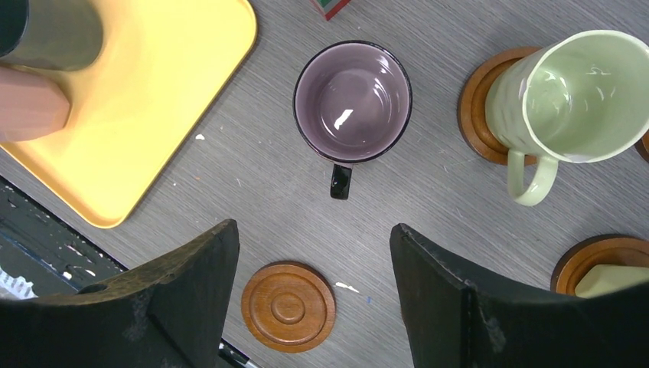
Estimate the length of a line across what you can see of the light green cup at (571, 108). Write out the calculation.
Actual size ≈ 8.8 cm
Edge pixels: (537, 52), (602, 159)
Apparent size = √((602 − 537)² + (159 − 52)²) = 125 px
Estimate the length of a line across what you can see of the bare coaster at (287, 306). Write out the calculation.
Actual size ≈ 10.8 cm
Edge pixels: (241, 307), (334, 307)
Apparent size = 334 − 241 = 93 px
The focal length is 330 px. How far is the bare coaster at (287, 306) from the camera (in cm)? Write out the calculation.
Depth = focal length × actual size / apparent size = 330 × 10.8 / 93 = 38.3 cm
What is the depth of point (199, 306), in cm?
10.2
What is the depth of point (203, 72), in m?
0.348
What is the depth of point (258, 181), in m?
0.364
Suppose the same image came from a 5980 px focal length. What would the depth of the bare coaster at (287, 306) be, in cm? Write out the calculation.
Depth = focal length × actual size / apparent size = 5980 × 10.8 / 93 = 694.5 cm
